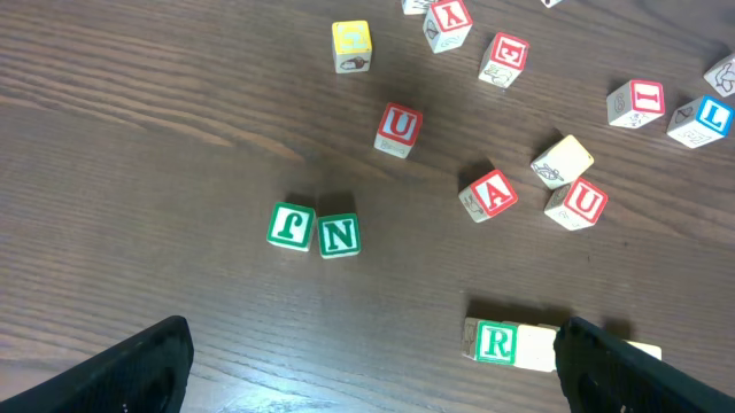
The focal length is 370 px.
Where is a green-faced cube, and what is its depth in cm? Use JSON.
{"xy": [292, 219], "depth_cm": 27.3}
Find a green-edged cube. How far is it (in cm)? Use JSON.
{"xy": [490, 337], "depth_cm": 26.9}
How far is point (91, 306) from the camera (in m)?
0.277
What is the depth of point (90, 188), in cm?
29.4
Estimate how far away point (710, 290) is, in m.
0.322
